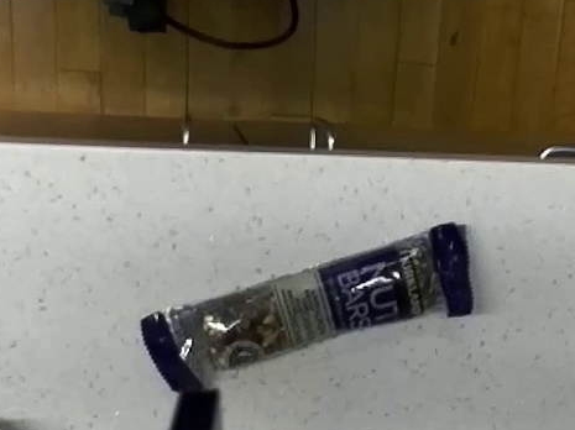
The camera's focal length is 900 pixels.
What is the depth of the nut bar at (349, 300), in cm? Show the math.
Actual size ≈ 15.0 cm
Edges: (174, 353), (470, 264)
Size in the image = sqrt((470 - 174)^2 + (353 - 264)^2) = 309 px
Depth = focal length * actual size / size in the image = 900 * 15.0 / 309 = 43.7 cm
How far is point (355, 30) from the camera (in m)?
1.275
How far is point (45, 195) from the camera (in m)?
0.423
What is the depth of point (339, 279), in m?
0.434
